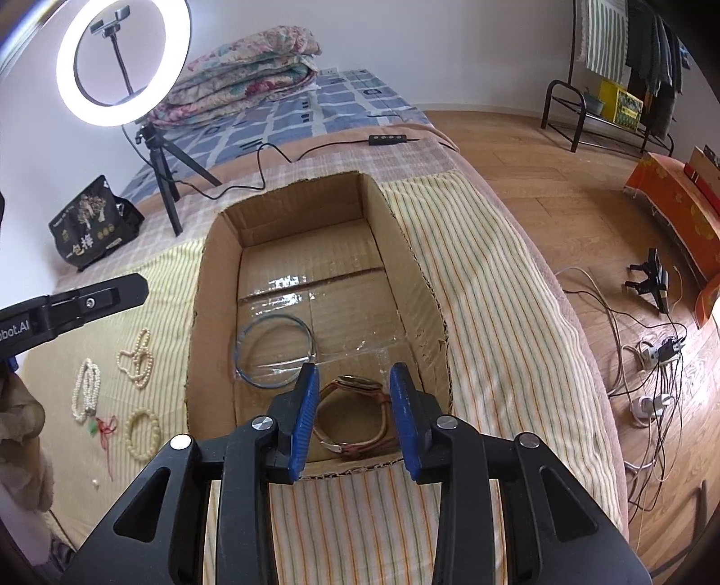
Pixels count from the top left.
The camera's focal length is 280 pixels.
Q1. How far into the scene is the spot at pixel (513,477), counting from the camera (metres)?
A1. around 0.055 metres

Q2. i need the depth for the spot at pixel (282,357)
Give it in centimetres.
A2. around 22.6 centimetres

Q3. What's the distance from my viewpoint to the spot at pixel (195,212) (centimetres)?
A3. around 39.8 centimetres

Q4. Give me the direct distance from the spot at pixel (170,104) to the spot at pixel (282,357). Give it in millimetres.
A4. around 1162 millimetres

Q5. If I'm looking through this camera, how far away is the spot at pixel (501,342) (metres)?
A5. around 0.211 metres

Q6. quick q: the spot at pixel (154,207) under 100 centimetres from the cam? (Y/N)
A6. Y

